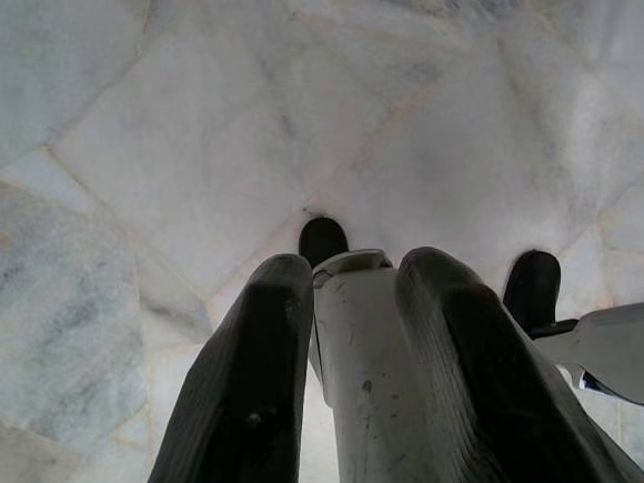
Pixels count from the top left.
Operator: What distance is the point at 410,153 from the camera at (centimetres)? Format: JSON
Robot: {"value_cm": 65.1}
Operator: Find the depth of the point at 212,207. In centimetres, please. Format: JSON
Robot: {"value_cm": 64.8}
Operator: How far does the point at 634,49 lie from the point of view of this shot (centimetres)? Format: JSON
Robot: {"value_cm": 66.3}
